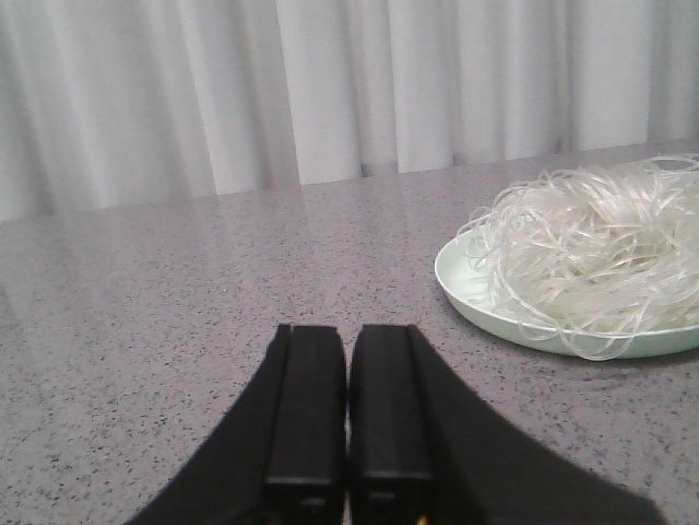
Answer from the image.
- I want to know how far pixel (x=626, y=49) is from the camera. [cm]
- 65.6 cm
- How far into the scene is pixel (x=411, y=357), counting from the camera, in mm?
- 103 mm
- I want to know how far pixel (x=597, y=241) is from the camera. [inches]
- 11.3 in
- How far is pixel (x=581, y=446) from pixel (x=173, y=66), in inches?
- 25.2 in
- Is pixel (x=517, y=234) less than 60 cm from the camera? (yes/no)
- Yes
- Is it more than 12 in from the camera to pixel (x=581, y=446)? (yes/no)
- No
